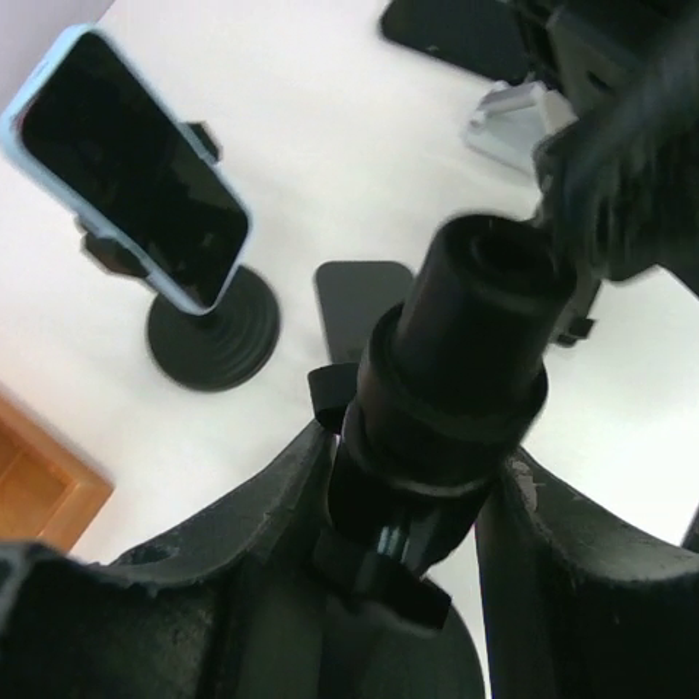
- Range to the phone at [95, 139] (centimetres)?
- approximately 28.5 centimeters
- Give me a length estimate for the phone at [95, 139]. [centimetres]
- approximately 14.8 centimeters
